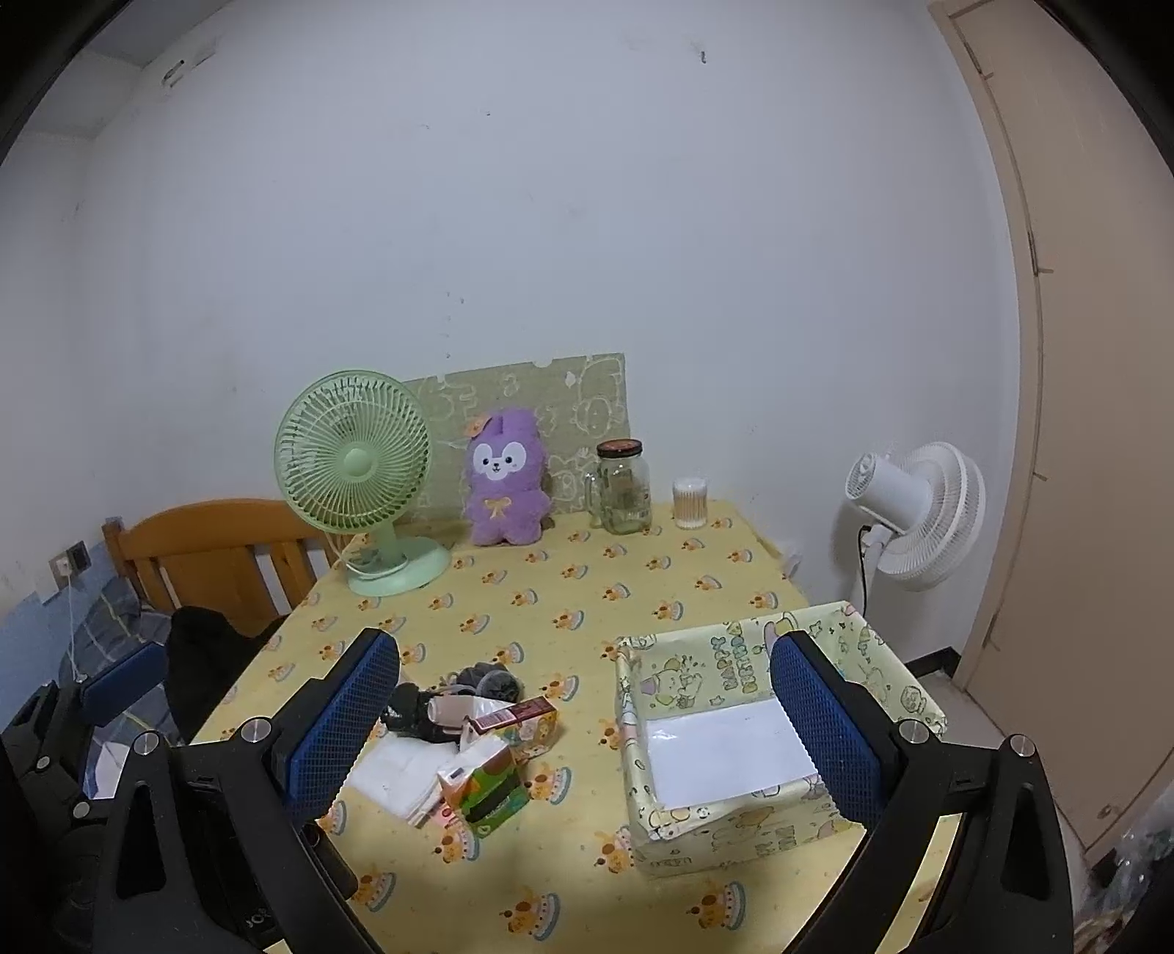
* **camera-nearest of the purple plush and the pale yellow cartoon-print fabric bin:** The pale yellow cartoon-print fabric bin
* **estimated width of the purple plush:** 0.12 m
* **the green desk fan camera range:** 0.50 m
